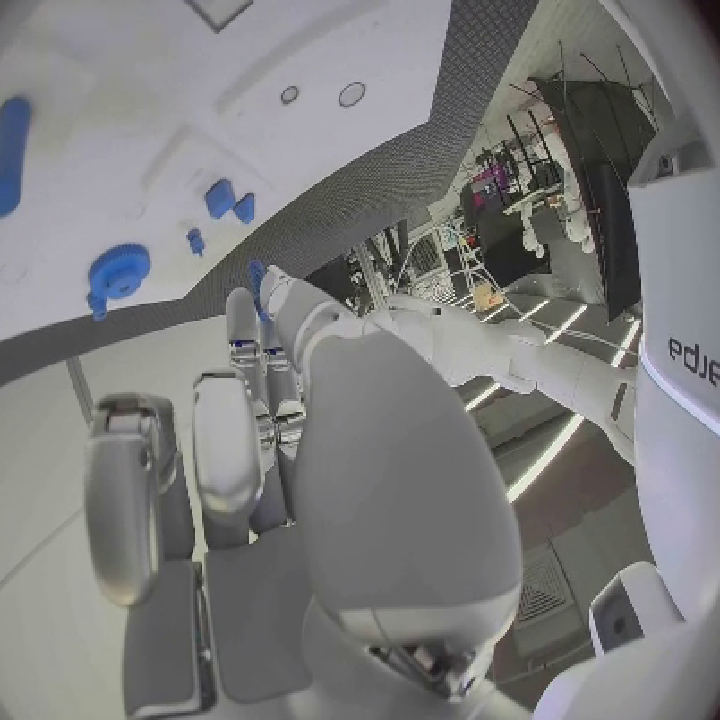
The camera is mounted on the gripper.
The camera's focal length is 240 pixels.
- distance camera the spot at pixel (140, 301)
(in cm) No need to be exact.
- 23 cm
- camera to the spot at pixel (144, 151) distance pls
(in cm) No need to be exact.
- 9 cm
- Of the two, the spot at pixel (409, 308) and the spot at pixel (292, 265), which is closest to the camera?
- the spot at pixel (409, 308)
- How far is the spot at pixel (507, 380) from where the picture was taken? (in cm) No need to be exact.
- 43 cm
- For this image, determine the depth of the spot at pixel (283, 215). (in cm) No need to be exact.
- 30 cm
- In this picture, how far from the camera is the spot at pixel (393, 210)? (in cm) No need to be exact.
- 50 cm
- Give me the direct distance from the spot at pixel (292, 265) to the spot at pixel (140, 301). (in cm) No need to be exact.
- 36 cm
